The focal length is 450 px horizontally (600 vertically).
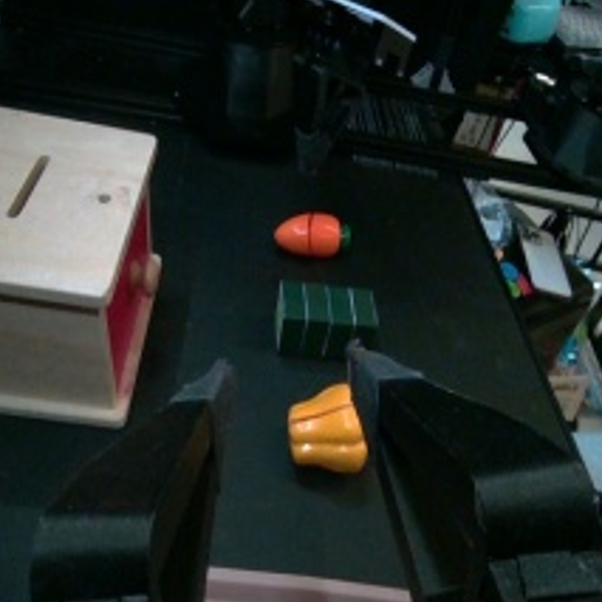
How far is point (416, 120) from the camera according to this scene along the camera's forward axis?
69.8 centimetres

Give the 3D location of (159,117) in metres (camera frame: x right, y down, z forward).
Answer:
(-0.182, -0.177, 0.563)

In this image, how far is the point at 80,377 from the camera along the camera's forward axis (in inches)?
11.74

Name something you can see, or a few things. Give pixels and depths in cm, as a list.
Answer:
- wooden box [35, 252]: 26.3 cm

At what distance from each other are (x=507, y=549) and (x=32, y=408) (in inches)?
12.96

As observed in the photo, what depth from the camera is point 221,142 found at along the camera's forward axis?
0.546m

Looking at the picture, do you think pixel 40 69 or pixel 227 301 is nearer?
pixel 227 301

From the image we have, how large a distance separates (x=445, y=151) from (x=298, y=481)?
1.456 ft

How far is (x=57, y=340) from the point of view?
27.9cm

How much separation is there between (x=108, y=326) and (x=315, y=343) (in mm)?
172

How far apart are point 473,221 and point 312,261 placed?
232 millimetres

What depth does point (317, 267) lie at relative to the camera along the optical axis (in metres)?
0.463

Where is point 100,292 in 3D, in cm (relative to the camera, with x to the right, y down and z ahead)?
(-11.9, -0.4, 25.7)

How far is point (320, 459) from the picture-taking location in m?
0.317

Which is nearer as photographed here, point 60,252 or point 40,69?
point 60,252

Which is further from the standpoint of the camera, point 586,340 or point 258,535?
point 586,340

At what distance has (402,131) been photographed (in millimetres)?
668

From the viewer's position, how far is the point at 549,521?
74 millimetres
